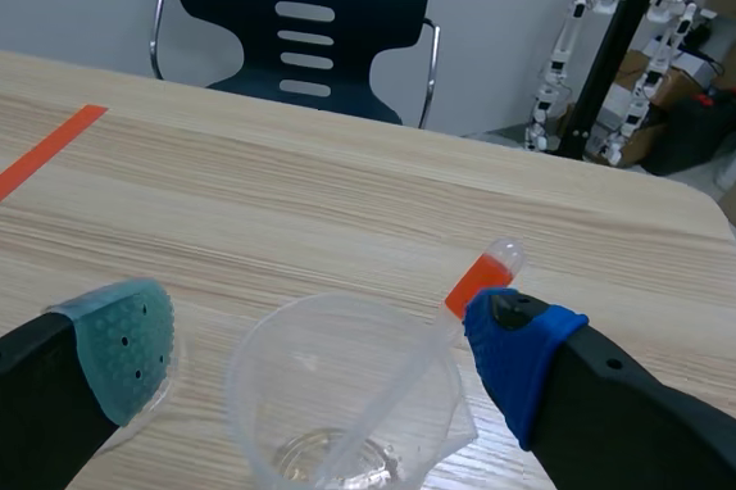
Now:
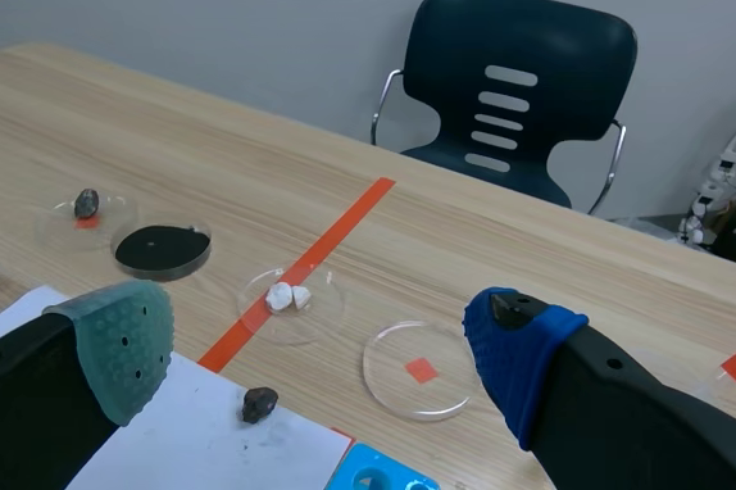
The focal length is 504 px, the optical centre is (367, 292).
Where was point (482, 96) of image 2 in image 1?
[279, 8]
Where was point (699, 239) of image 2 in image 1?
[543, 146]
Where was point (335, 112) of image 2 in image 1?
[114, 48]
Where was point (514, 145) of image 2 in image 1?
[330, 64]
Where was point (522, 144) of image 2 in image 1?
[338, 61]
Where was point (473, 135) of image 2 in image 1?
[283, 57]
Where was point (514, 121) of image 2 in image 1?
[322, 34]
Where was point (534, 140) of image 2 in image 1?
[349, 55]
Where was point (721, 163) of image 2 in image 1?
[552, 65]
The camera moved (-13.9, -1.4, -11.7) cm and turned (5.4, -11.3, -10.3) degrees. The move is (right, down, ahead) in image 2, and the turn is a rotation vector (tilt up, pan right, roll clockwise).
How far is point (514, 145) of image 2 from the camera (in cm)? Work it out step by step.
Match in image 1: (330, 64)
Lens distortion: small
With the camera's turn undone = (330, 64) rotated by (-5.4, 11.3, 10.3) degrees = (465, 122)
Disparity in x = 465 - 514 = -49 px
Pixels from centre = 465 - 367 = 98 px
Depth = (focal length × move right - pixels from centre × move ahead) / disparity = (504 × (-13.9) - 98 × (-11.7)) / (-49) = (-7005.6 - (-1146.6)) / (-49) = -5859 / (-49) = 119.6 cm
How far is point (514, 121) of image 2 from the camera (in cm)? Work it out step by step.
Match in image 1: (322, 34)
Lens distortion: small
With the camera's turn undone = (322, 34) rotated by (-5.4, 11.3, 10.3) degrees = (462, 94)
Disparity in x = 462 - 514 = -52 px
Pixels from centre = 462 - 367 = 95 px
Depth = (focal length × move right - pixels from centre × move ahead) / disparity = (504 × (-13.9) - 95 × (-11.7)) / (-52) = (-7005.6 - (-1111.5)) / (-52) = -5894.1 / (-52) = 113.3 cm
